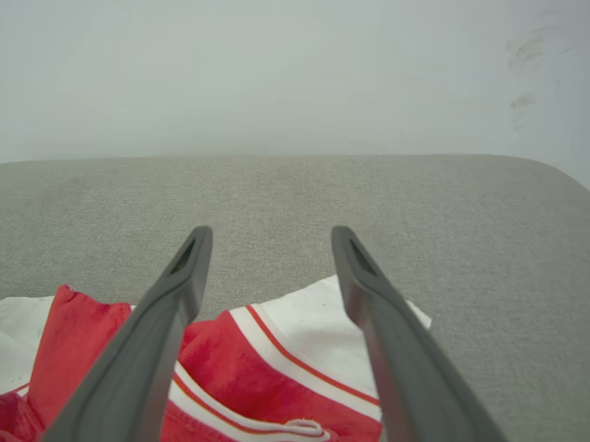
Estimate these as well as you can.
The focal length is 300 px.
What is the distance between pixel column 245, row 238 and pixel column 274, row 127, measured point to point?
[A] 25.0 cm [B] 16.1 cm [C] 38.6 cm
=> C
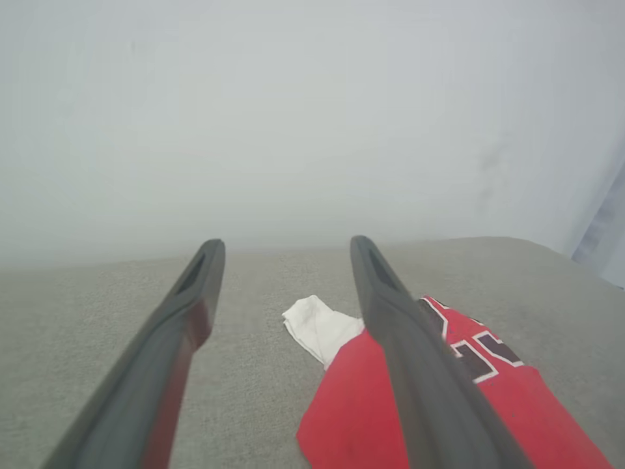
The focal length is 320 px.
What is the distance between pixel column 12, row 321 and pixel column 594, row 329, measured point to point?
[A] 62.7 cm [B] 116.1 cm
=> A
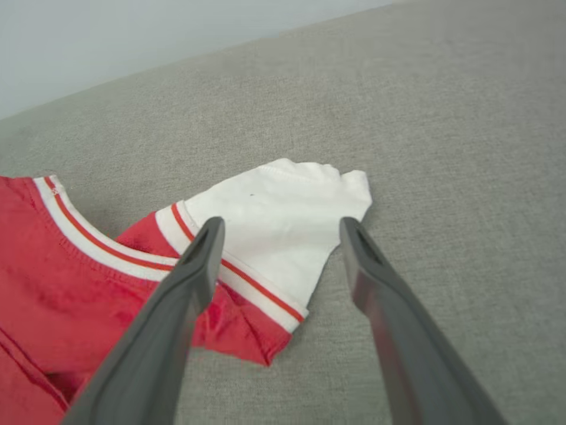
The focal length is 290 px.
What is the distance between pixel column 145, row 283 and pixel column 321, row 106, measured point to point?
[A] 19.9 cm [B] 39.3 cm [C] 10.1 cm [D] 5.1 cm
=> A
